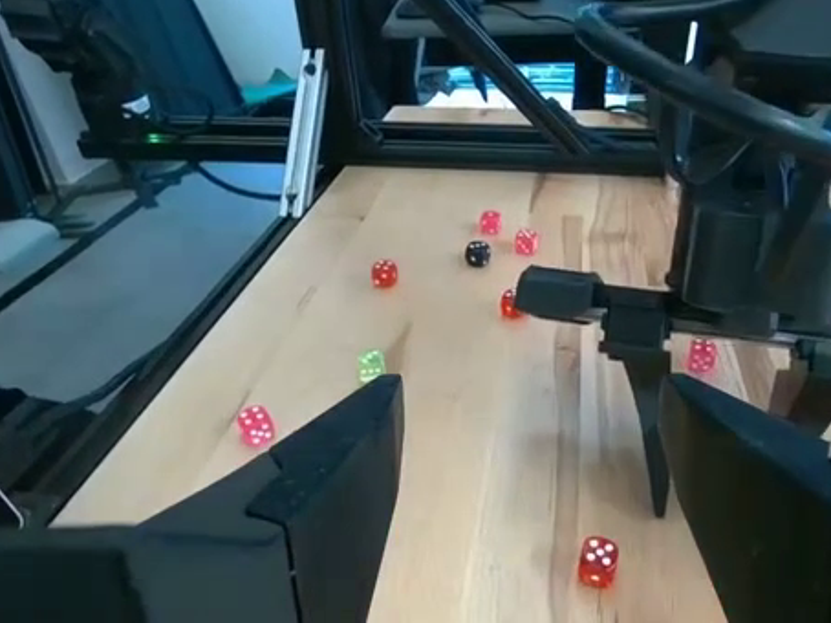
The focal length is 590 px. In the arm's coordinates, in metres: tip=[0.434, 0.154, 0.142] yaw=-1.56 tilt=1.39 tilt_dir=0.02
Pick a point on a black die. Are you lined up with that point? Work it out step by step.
Black die: pixel (478, 250)
Spot straight below the gripper: below the picture
Error right in the picture ≈ -0.020 m
Error up in the picture ≈ 0.287 m
Picture right, in the arm's axes = (cos(yaw), sin(yaw)) = (cos(-1.56), sin(-1.56)) = (0.011, -1.000)
Picture up, in the arm's axes = (-sin(yaw), cos(yaw)) = (1.000, 0.011)
Move = error right · picture right + error up · picture up = -0.020 · (0.011, -1.000) + 0.287 · (1.000, 0.011) = (0.287, 0.023) m
Target = tip + move = (0.434, 0.154) + (0.287, 0.023) = (0.721, 0.177) m
Length of the move = √(0.287² + 0.023²) = 0.288 m
Lined up (within 0.02 m)? 0.288 ≥ 0.02, so no
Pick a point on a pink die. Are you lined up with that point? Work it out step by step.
Pink die: pixel (528, 237)
Spot straight below the gripper: below the picture
Error right in the picture ≈ 0.015 m
Error up in the picture ≈ 0.305 m
Picture right, in the arm's axes = (cos(yaw), sin(yaw)) = (cos(-1.56), sin(-1.56)) = (0.011, -1.000)
Picture up, in the arm's axes = (-sin(yaw), cos(yaw)) = (1.000, 0.011)
Move = error right · picture right + error up · picture up = 0.015 · (0.011, -1.000) + 0.305 · (1.000, 0.011) = (0.305, -0.012) m
Target = tip + move = (0.434, 0.154) + (0.305, -0.012) = (0.739, 0.142) m
Length of the move = √(0.305² + (-0.012)²) = 0.305 m
Lined up (within 0.02 m)? 0.305 ≥ 0.02, so no
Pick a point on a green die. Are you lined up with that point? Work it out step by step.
Green die: pixel (372, 358)
Spot straight below the gripper: below the picture
Error right in the picture ≈ -0.078 m
Error up in the picture ≈ 0.178 m
Picture right, in the arm's axes = (cos(yaw), sin(yaw)) = (cos(-1.56), sin(-1.56)) = (0.011, -1.000)
Picture up, in the arm's axes = (-sin(yaw), cos(yaw)) = (1.000, 0.011)
Move = error right · picture right + error up · picture up = -0.078 · (0.011, -1.000) + 0.178 · (1.000, 0.011) = (0.177, 0.080) m
Target = tip + move = (0.434, 0.154) + (0.177, 0.080) = (0.611, 0.234) m
Length of the move = √(0.177² + 0.080²) = 0.194 m
Lined up (within 0.02 m)? 0.194 ≥ 0.02, so no
